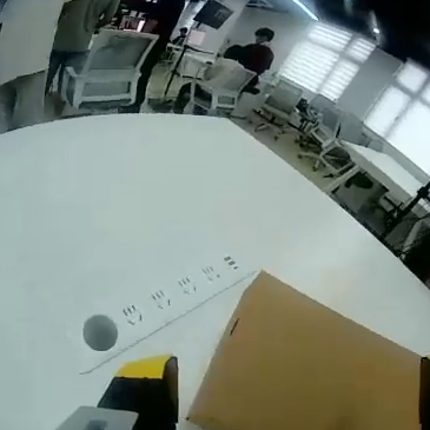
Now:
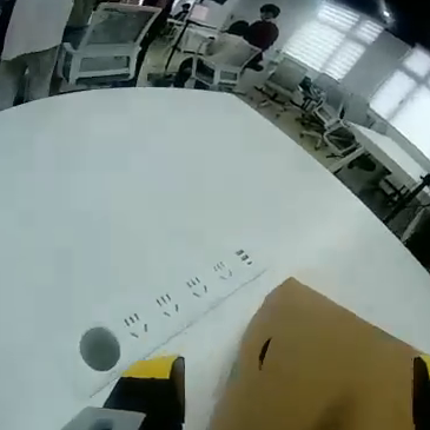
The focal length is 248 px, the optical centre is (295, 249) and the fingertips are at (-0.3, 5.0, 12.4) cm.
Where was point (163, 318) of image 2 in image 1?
[156, 310]
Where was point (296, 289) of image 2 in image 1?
[267, 281]
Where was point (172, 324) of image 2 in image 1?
[165, 315]
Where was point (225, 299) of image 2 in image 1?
[213, 297]
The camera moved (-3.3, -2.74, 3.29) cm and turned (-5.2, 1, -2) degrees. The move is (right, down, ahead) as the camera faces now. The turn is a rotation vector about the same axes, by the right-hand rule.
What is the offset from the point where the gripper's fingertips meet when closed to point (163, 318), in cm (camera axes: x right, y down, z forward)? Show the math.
Match in image 1: (156, 310)
Lens distortion: significant, but it mostly cancels in the depth
Without the rotation = (156, 310) rotated by (5.2, -1, 2) degrees = (151, 282)
Disparity in y = 282 - 318 = -36 px
Pixels from centre = 282 - 249 = 33 px
Depth = (focal length * move down - pixels from centre * move ahead) / disparity = (248 * (-2.74) - 33 * 3.29) / (-36) = (-679.52 - 108.57) / (-36) = -788.09 / (-36) = 21.9 cm
Right of the camera ≈ -13.4 cm
Down from the camera ≈ 7.0 cm
From the fingertips = (right, down, depth) - fingertips = (-13.4, 7.0, 21.9) - (-0.3, 5.0, 12.4) = (-13.1, 2.0, 9.5) cm
Between the fingers? no
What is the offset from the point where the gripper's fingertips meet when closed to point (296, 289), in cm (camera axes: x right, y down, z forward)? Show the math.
Match in image 1: (267, 281)
Lens distortion: small
Without the rotation = (267, 281) rotated by (5.2, -1, 2) degrees = (262, 257)
Disparity in x = 262 - 296 = -34 px
Pixels from centre = 262 - 295 = -33 px
Depth = (focal length * move right - pixels from centre * move ahead) / disparity = (248 * (-3.3) - (-33) * 3.29) / (-34) = (-818.4 - (-108.57)) / (-34) = -709.83 / (-34) = 20.9 cm
Right of the camera = (x - centre x) * depth / focal length = (296 - 295) * 20.9 / 248 = 0.1 cm
Down from the camera = (y - centre y) * depth / focal length = (289 - 249) * 20.9 / 248 = 3.4 cm
From the fingertips = (right, down, depth) - fingertips = (0.1, 3.4, 20.9) - (-0.3, 5.0, 12.4) = (0.4, -1.6, 8.5) cm
Between the fingers? no
